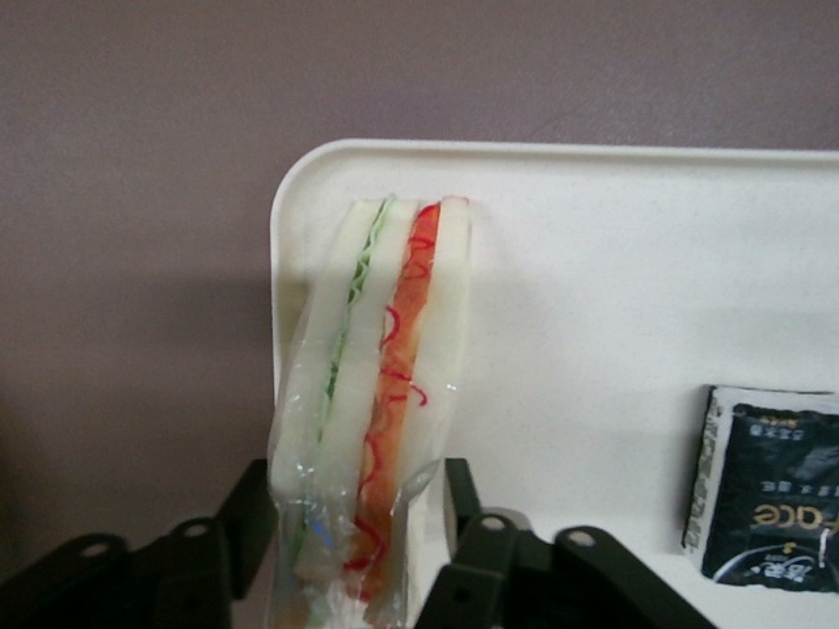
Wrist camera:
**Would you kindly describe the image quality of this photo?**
Slightly soft and grainy, with muted lighting.

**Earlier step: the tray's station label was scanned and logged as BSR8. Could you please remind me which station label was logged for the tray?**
BSR8

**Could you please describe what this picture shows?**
A black two-fingered gripper is at a wrapped sandwich lying on the edge of a white tray, with a dark packet to the right, all on a brownish-grey surface.

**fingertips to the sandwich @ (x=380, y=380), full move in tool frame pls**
0.1 cm left / 3.4 cm up / 0.1 cm forward

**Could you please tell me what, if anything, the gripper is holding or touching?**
The gripper's jaws are positioned around the lower end of a sandwich in clear wrapping.

